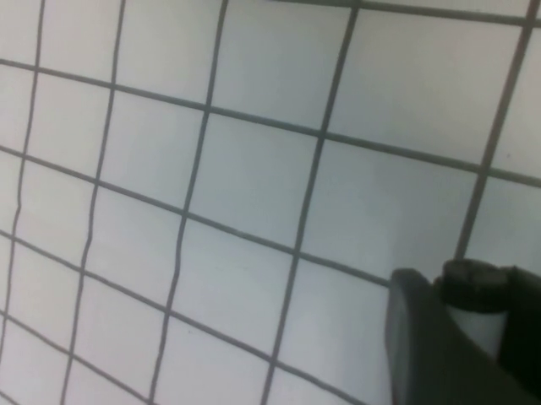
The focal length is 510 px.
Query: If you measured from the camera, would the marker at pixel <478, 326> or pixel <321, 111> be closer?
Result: the marker at pixel <478, 326>
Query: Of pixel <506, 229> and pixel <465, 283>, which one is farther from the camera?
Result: pixel <506, 229>
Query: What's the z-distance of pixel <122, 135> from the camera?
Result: 8.3 in
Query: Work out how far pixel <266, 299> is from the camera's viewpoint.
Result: 7.1 in
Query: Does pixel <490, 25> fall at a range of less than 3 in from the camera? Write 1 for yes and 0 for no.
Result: 0
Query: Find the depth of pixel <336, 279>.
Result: 6.5 in
